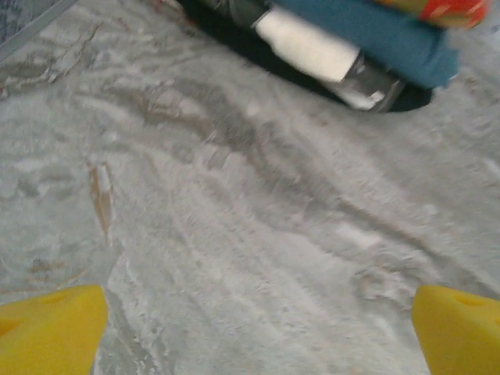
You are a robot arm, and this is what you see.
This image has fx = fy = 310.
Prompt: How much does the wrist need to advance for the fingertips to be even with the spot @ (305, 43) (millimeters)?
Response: About 198 mm

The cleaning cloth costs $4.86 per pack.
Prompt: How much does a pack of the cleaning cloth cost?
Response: A pack of the cleaning cloth costs $4.86.

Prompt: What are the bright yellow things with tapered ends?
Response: Gripper fingers

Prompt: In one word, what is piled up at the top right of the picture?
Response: Fabric

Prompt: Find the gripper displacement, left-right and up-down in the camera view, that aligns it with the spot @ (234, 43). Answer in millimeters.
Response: Left by 21 mm / up by 71 mm

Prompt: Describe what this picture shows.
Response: A gripper's two yellow fingers are over a grey, marbled surface, with a pile of folded fabric in several colours near the top.

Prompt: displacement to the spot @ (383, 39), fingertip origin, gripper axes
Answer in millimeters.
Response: Right by 92 mm / up by 74 mm / forward by 181 mm

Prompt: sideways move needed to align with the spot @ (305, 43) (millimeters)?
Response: Right by 37 mm

